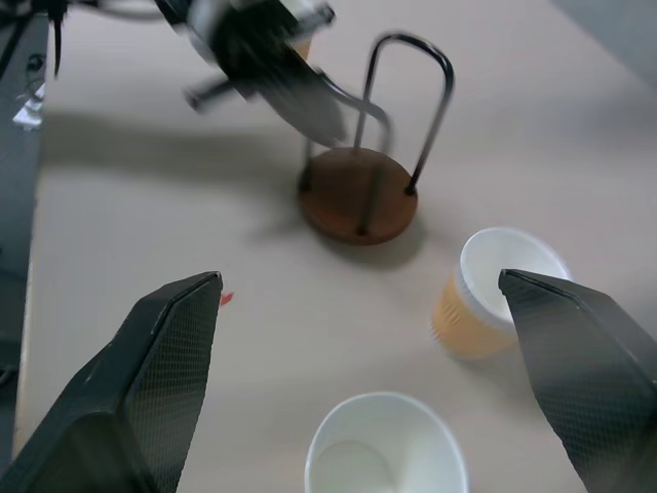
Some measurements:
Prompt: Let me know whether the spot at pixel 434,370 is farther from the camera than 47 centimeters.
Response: No

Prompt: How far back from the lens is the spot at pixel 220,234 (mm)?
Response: 332 millimeters

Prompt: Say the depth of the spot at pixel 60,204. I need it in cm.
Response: 32.8 centimeters

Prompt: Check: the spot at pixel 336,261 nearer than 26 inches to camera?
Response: Yes

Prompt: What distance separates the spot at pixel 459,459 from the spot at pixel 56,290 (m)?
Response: 0.284 meters

